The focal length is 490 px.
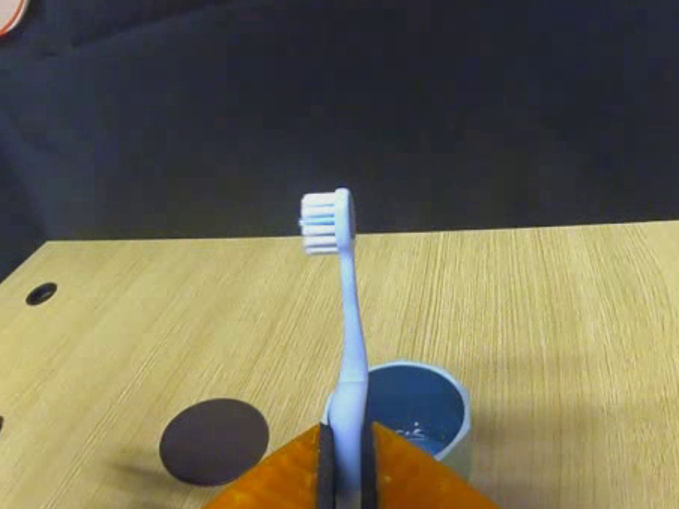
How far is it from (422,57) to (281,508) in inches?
14.75

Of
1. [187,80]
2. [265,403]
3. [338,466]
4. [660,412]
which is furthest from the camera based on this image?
[187,80]

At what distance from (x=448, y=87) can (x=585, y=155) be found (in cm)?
14.9

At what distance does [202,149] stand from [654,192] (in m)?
0.481

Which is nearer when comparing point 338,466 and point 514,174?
point 338,466

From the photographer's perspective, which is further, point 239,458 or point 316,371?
point 316,371

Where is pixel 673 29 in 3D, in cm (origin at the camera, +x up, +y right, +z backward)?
(19.7, 26.7, -27.6)

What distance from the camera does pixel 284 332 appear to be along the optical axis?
454 millimetres

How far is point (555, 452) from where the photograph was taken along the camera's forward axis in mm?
282

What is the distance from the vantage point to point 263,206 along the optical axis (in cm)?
55.4

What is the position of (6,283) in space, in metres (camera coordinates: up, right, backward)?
(-0.062, -0.545, -0.660)

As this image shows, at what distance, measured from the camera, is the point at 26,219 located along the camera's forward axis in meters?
0.626

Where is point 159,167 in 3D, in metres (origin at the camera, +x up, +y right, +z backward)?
(0.116, -0.214, -0.541)

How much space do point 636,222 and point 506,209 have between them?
0.150 metres

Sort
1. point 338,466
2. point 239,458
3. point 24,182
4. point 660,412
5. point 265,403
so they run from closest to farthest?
point 338,466 < point 660,412 < point 239,458 < point 265,403 < point 24,182

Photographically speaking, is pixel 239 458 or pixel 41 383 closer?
pixel 239 458

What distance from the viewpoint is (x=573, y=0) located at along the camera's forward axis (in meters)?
0.288

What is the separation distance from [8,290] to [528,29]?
79.1 centimetres

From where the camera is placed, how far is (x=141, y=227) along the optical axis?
2.112 ft

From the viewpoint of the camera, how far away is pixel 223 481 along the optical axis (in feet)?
1.054

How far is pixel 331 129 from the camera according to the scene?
447mm

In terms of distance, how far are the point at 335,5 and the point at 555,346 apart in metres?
0.360

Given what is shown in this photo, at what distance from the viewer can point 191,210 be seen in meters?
0.589
